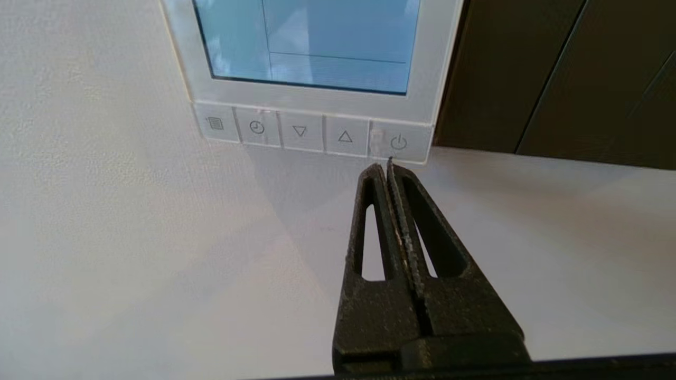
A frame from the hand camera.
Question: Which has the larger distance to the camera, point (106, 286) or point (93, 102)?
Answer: Point (106, 286).

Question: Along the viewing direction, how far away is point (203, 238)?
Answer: 21.6 cm.

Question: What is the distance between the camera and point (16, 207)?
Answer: 22.3 cm.

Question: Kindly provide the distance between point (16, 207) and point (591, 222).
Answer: 34.1 cm.

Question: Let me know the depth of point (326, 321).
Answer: 25.6 cm.

